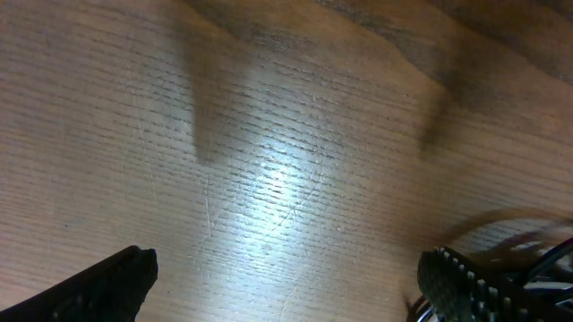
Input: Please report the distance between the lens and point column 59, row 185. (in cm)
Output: It's 13.2 cm away.
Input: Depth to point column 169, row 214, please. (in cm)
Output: Maybe 14.0 cm.
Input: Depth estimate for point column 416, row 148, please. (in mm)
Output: About 118 mm.
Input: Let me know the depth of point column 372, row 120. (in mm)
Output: It's 112 mm away.
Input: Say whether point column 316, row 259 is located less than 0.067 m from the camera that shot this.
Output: No
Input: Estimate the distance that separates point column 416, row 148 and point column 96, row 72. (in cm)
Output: 12.5 cm
